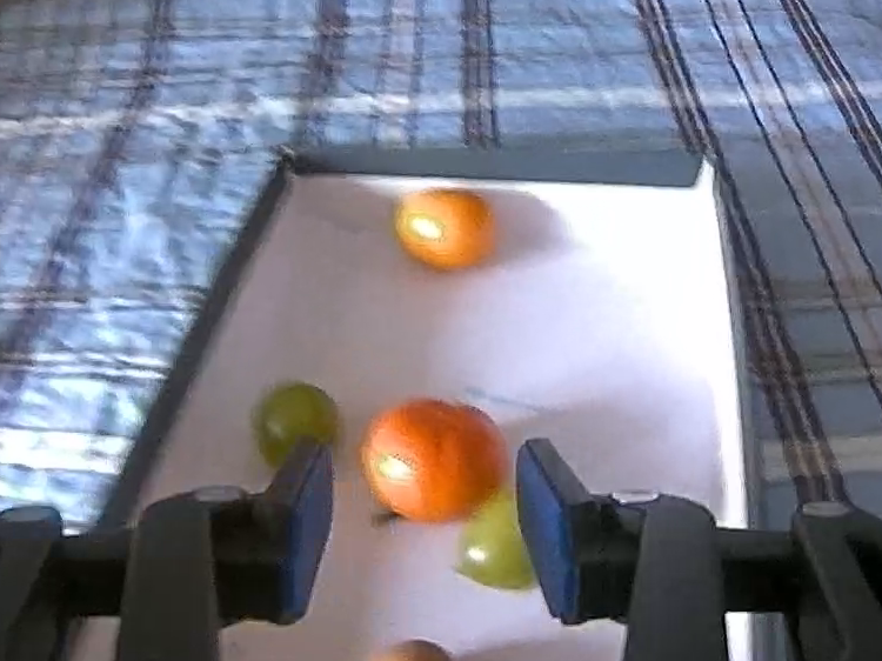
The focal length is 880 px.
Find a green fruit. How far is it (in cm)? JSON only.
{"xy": [293, 412], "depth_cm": 26.5}
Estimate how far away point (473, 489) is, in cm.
23.7
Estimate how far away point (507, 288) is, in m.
0.328
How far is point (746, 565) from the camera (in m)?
0.083
